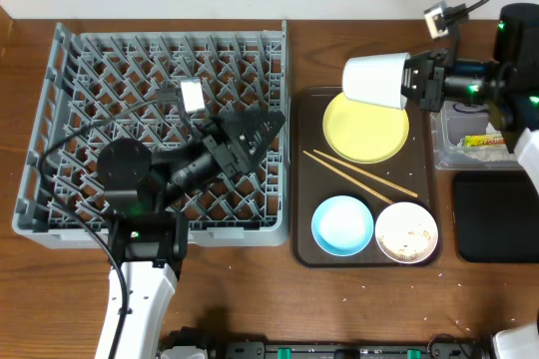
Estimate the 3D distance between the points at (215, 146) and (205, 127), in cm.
5.3
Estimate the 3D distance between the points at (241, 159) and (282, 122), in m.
0.07
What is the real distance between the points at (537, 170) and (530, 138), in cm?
3.6
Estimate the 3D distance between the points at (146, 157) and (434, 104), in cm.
36.7
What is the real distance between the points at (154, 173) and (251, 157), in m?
0.11
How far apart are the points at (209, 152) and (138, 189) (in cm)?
9.6
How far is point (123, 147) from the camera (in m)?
0.49
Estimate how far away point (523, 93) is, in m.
0.54
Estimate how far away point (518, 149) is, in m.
0.53
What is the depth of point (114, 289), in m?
0.50
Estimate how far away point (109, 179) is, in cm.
48.0
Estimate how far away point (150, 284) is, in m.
0.50
